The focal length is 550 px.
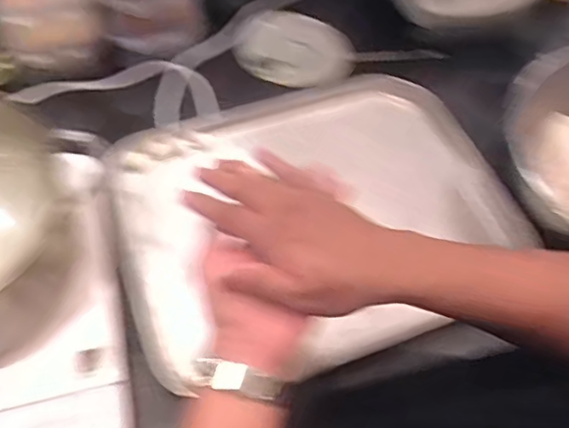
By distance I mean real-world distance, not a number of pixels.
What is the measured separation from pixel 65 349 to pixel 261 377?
27.4 centimetres

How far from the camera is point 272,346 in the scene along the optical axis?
407 millimetres

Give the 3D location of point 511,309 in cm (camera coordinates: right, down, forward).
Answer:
(16.7, 7.1, 41.3)

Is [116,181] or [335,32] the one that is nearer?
[116,181]

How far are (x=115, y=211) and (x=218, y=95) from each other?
264 millimetres

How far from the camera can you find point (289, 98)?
0.76 m

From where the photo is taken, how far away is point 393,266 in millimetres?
413

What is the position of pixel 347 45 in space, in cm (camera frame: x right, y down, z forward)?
(9.4, -25.3, 83.3)

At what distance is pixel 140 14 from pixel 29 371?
18.47 inches

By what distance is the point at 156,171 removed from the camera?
71.8cm

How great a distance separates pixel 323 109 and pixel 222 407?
0.49m

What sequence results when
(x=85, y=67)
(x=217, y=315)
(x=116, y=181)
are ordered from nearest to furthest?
1. (x=217, y=315)
2. (x=116, y=181)
3. (x=85, y=67)

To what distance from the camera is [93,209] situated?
631mm

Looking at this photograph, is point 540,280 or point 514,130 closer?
point 540,280

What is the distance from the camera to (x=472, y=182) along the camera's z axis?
72.1 cm

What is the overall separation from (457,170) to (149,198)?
401 millimetres

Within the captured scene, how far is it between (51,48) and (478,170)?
586 mm

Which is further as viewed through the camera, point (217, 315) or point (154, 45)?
point (154, 45)

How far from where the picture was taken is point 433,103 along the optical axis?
0.78 metres

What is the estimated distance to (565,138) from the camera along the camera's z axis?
0.72 meters

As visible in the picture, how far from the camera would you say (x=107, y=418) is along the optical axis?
54.0 cm

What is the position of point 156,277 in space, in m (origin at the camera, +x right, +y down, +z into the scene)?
(-0.148, 0.073, 0.634)

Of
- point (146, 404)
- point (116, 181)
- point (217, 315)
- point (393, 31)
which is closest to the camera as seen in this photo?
point (217, 315)
